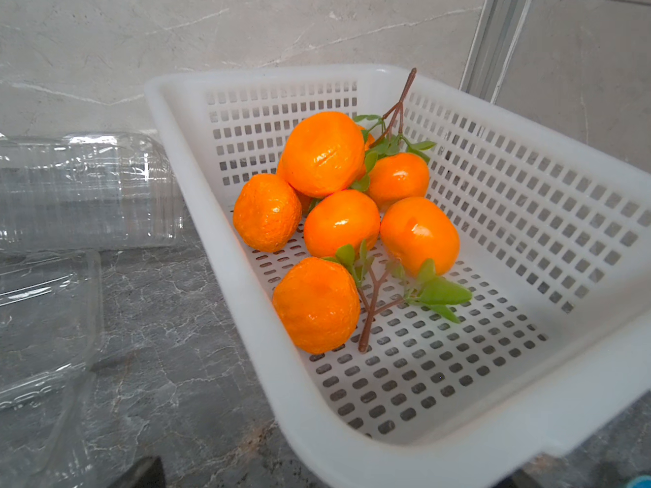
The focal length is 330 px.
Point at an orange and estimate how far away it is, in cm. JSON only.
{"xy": [316, 303], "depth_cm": 19.0}
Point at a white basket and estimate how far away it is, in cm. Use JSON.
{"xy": [608, 268], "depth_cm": 21.8}
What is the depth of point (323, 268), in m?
0.200
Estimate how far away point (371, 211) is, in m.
0.232
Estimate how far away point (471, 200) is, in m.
0.299
